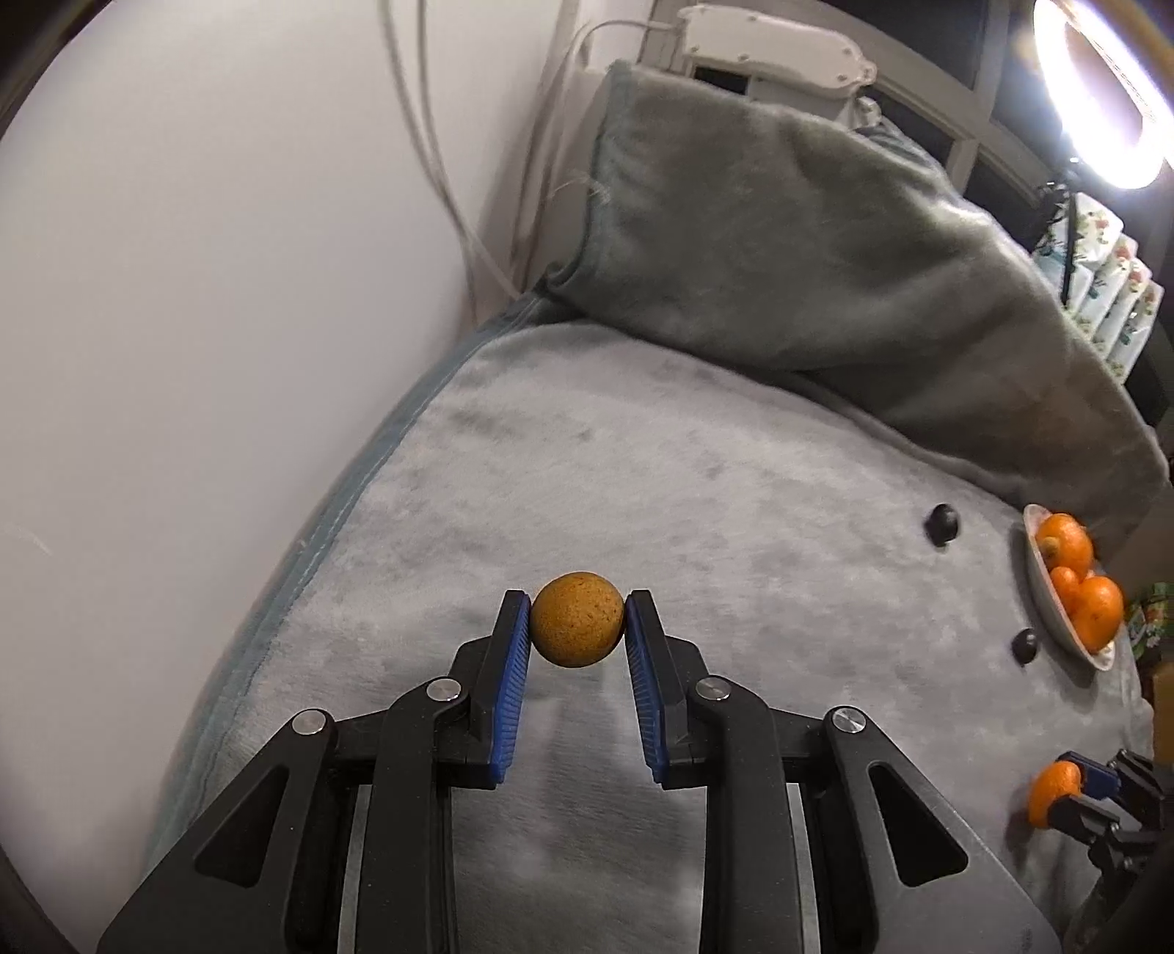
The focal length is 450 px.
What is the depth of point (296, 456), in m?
0.14
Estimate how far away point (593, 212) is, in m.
0.23
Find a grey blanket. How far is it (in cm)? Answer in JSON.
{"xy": [768, 511], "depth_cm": 21.4}
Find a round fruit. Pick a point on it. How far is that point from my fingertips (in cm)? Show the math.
Where the fingertips would meet: pixel (578, 604), depth: about 13.1 cm
Round fruit: pixel (577, 617), depth: about 10.8 cm
Ahead = object depth - fingertip depth = 10.8 - 13.1 = -2.3 cm
Right of the fingertips: about 0.0 cm
Down from the fingertips: about -0.3 cm
Distance = sqrt(ahead^2 + right^2 + down^2) = sqrt((-2.3)^2 + 0.0^2 + (-0.3)^2) = 2.3 cm
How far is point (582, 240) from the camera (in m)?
0.24
